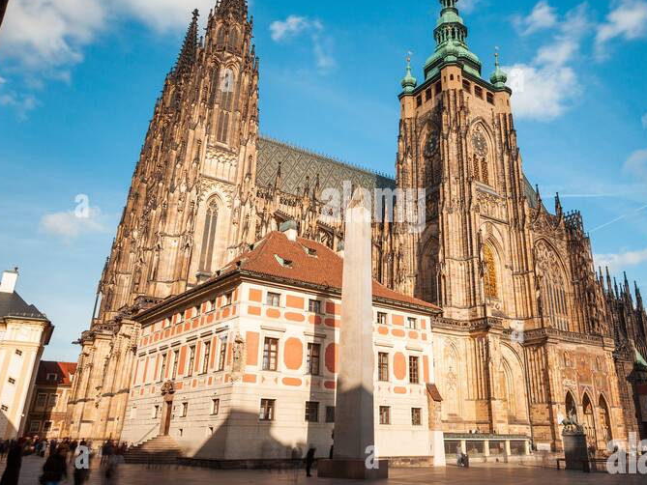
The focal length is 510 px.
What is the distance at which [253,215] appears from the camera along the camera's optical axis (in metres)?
49.6

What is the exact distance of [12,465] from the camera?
1141 cm

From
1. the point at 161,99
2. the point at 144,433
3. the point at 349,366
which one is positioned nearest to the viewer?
the point at 349,366

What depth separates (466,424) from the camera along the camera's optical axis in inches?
1656

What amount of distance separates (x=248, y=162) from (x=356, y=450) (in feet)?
117

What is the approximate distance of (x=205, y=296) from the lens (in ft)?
102

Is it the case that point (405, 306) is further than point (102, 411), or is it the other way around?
point (102, 411)

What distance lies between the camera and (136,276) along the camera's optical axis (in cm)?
5185

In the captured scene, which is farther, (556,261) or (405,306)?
(556,261)

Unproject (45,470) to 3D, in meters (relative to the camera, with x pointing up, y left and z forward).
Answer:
(-4.92, 5.87, 11.47)

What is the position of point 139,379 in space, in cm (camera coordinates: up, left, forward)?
(-973, 1277, 3730)

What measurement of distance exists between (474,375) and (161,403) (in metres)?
26.2

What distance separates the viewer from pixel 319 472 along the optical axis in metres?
21.6

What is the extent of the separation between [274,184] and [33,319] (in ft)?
92.8

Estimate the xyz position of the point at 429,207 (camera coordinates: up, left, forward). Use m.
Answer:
(3.87, -11.95, 54.93)

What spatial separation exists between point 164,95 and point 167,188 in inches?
988

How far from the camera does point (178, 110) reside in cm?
5967

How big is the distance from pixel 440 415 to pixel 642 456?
16.0m

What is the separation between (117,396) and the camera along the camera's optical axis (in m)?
45.3

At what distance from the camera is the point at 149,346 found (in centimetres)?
3721

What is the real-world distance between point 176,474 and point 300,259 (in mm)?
14914

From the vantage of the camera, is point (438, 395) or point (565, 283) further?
point (565, 283)

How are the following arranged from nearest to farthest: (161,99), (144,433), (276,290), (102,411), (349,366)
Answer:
(349,366)
(276,290)
(144,433)
(102,411)
(161,99)
